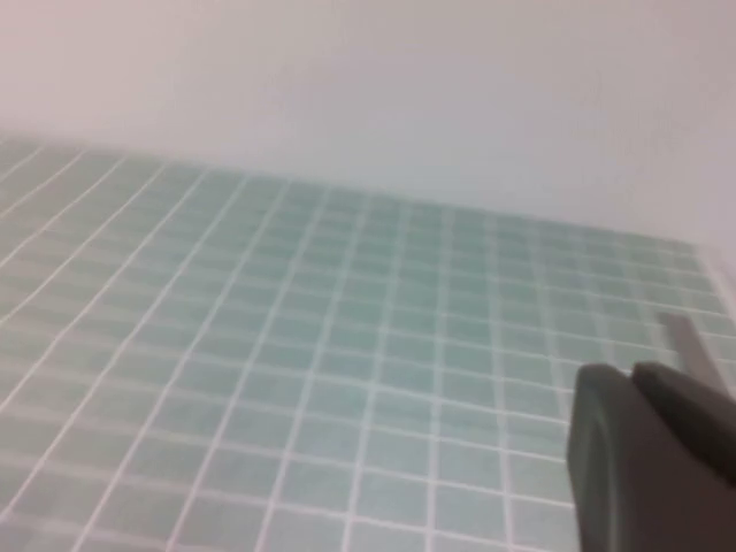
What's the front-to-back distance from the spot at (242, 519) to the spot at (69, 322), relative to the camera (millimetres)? 141 mm.
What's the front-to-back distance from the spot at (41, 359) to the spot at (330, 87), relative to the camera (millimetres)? 206 mm.
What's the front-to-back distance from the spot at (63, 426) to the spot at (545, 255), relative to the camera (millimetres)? 280 mm.
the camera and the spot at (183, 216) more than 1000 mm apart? No.
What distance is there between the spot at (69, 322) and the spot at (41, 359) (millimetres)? 47 mm.
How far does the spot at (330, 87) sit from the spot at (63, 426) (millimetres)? 436 mm.
